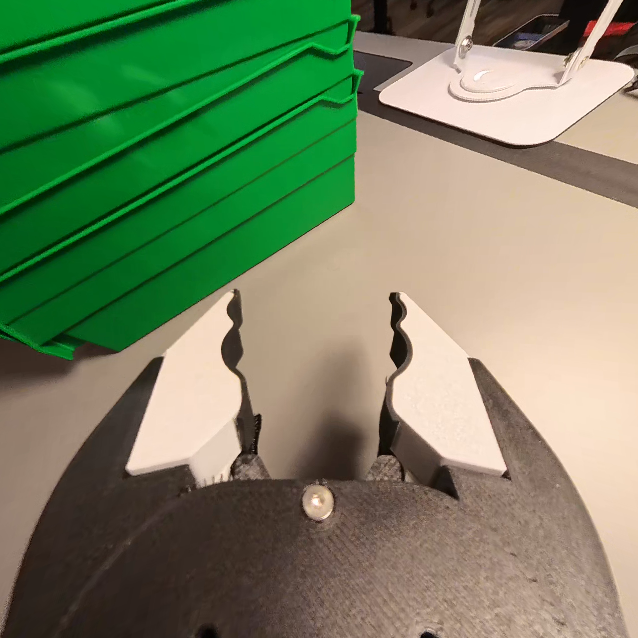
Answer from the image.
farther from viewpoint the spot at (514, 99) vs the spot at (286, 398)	The spot at (514, 99).
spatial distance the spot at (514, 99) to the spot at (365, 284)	28.4 cm.
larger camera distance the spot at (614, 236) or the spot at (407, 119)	The spot at (407, 119).
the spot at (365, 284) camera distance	21.9 cm.
